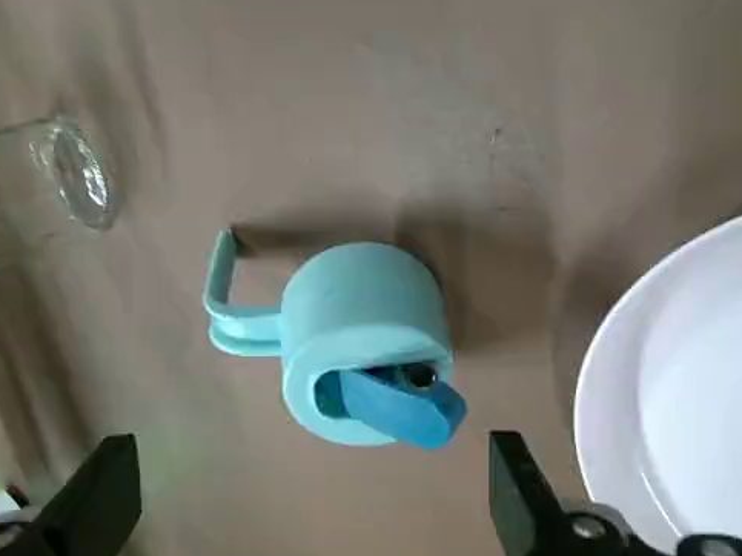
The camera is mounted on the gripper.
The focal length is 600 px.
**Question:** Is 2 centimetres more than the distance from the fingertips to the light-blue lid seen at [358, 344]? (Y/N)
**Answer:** N

